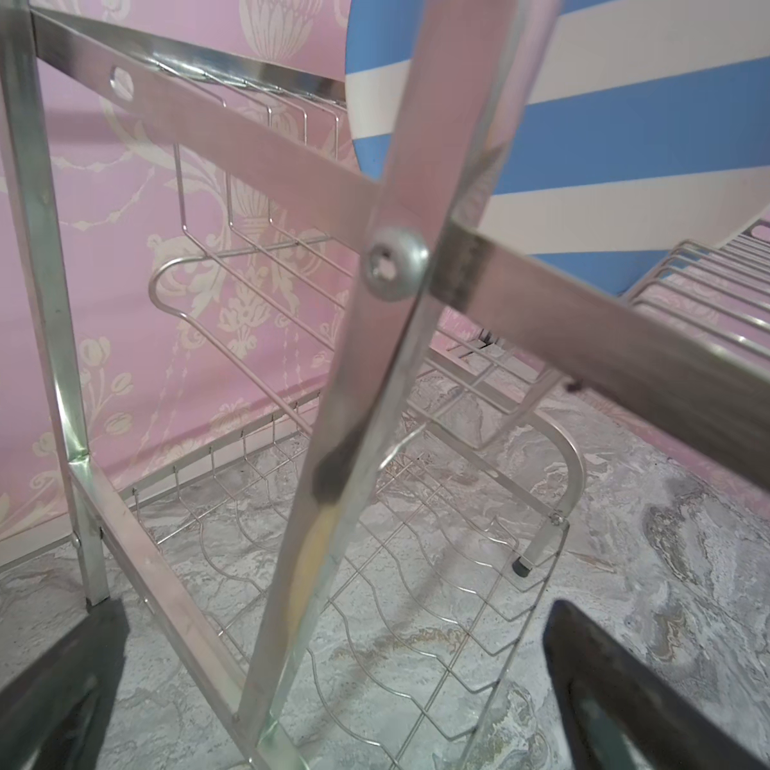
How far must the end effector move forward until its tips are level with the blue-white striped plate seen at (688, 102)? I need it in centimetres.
Roughly 13.0 cm

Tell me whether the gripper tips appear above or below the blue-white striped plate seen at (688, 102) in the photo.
Below

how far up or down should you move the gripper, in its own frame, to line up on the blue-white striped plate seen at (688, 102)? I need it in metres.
Up 0.102 m

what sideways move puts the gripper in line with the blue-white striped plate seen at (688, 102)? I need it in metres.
Right 0.139 m

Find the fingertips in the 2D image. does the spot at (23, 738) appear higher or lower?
Lower

